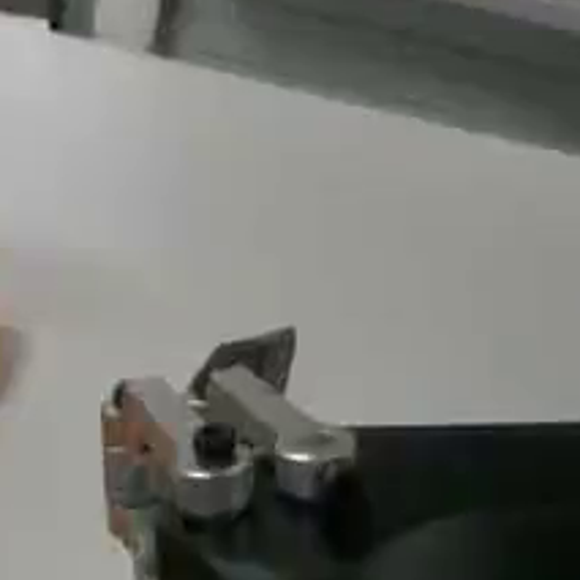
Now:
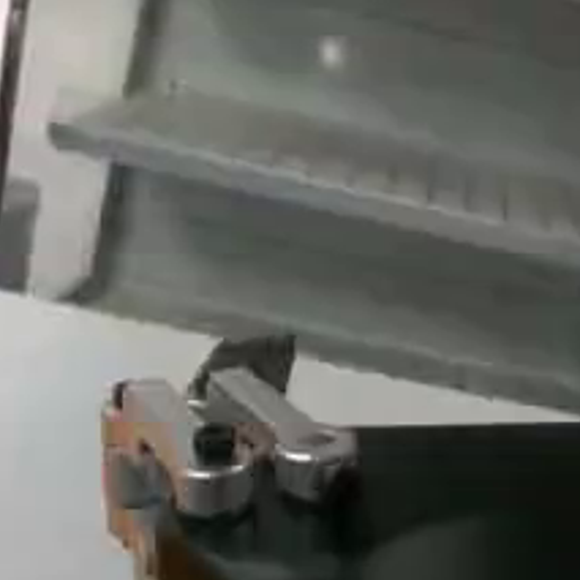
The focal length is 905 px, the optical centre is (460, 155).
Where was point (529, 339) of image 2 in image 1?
[574, 115]
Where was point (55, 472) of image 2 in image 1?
[162, 188]
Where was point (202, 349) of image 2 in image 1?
[276, 97]
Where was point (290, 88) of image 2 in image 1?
out of view
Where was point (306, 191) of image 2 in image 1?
out of view
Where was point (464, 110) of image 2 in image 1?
out of view
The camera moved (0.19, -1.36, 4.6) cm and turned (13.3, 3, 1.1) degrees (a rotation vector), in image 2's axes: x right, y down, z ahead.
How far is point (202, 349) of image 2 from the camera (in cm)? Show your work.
Match in image 1: (276, 97)
Lens distortion: small
Without the rotation = (276, 97) rotated by (-13.3, -3, -1.1) degrees = (224, 313)
Shift in y = 313 − 349 = -36 px
Pixels from centre = 313 − 155 = 158 px
Depth = (focal length × move down − pixels from centre × move ahead) ÷ shift = (905 × (-1.36) − 158 × 4.6) ÷ (-36) = (-1230.8 − 726.8) ÷ (-36) = -1957.6 ÷ (-36) = 54.4 cm
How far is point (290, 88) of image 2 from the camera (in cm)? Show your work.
Match in image 1: out of view, so can't triangulate
Estimated depth ≈ 159.7 cm
